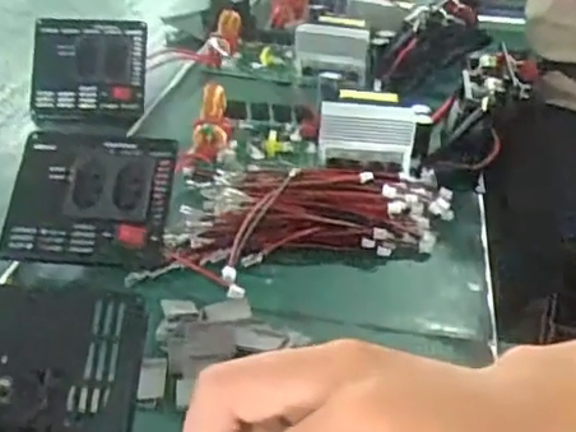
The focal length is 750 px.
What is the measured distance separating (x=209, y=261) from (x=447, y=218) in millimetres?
169

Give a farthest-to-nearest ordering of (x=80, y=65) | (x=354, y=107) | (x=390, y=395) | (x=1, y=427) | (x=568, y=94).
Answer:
(x=568, y=94)
(x=80, y=65)
(x=354, y=107)
(x=1, y=427)
(x=390, y=395)

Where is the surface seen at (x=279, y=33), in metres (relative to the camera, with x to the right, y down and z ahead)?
(-0.009, -0.194, 0.791)

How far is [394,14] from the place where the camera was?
786mm

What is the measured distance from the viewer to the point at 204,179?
1.754 feet

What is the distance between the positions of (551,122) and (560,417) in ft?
2.605

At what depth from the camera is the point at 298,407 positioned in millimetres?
249

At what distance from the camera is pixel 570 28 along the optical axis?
952 millimetres

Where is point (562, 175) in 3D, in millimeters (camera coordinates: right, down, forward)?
(398, -59, 1070)

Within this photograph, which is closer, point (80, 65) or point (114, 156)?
point (114, 156)

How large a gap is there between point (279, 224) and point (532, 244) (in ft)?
2.549

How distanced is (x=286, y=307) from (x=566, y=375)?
0.173 meters

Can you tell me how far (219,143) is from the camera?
22.28 inches

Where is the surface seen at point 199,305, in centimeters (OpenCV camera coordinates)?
(-5.0, 5.1, 42.7)

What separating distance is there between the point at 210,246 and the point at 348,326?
0.101 meters

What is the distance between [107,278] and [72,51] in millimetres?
283

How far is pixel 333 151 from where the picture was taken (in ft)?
1.819

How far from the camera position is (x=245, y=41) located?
769 mm

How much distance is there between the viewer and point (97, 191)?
46.3 centimetres

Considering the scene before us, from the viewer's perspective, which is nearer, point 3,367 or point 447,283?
point 3,367

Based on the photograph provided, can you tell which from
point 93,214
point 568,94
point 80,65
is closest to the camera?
point 93,214

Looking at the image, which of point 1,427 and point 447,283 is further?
point 447,283

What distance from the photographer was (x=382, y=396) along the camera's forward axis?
24.0 centimetres
